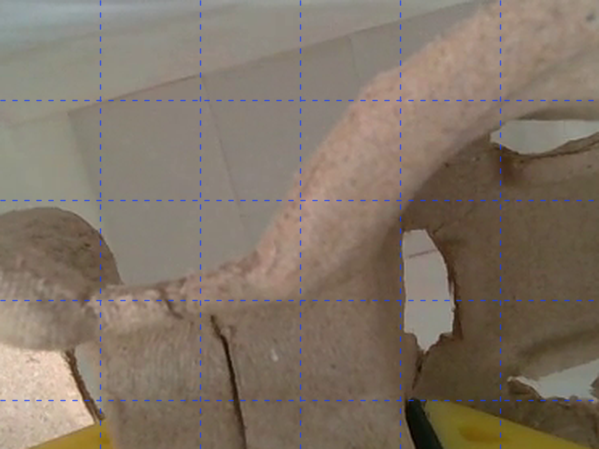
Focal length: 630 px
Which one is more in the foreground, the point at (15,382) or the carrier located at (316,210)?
the carrier located at (316,210)
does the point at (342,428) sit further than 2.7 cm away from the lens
yes
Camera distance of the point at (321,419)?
6.6 cm
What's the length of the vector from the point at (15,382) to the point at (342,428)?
5.9 cm
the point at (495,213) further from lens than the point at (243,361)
yes
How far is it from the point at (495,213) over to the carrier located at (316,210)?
4.1 cm
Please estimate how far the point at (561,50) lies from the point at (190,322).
4.5 cm
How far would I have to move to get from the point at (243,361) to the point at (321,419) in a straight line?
1.0 cm
